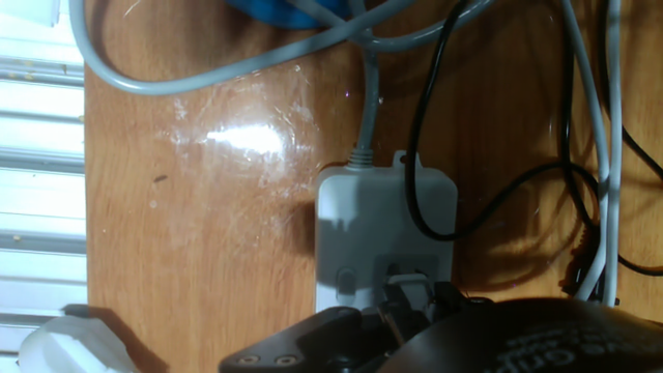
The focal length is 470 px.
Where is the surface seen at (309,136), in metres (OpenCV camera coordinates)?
(-0.016, -0.028, 0.253)

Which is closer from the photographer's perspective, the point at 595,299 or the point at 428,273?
the point at 428,273

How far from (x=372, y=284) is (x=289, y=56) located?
12.3 centimetres

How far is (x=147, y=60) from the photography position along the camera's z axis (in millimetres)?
241

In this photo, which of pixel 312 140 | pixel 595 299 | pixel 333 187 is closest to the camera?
pixel 333 187

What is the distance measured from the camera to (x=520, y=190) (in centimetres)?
26.8

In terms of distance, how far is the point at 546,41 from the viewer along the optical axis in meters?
0.25

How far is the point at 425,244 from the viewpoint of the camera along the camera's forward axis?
0.783 ft

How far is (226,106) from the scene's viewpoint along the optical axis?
0.811 feet

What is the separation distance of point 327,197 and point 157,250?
10.3 centimetres

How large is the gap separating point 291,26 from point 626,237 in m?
0.23

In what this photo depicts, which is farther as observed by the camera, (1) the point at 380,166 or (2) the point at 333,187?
(1) the point at 380,166

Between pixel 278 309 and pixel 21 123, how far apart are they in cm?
16.8

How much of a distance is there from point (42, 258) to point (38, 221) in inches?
0.84

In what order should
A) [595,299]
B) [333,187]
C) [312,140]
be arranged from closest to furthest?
1. [333,187]
2. [312,140]
3. [595,299]

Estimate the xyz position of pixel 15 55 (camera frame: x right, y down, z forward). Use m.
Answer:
(-0.164, -0.067, 0.237)

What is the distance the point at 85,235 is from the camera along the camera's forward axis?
10.13 inches

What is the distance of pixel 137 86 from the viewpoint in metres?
0.24

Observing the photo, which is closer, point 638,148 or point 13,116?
point 13,116

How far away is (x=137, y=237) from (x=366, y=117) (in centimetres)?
14.1

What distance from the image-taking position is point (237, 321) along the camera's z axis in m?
0.27

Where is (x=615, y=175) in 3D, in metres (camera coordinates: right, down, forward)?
(0.155, -0.007, 0.263)

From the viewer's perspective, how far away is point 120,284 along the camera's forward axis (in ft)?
0.86
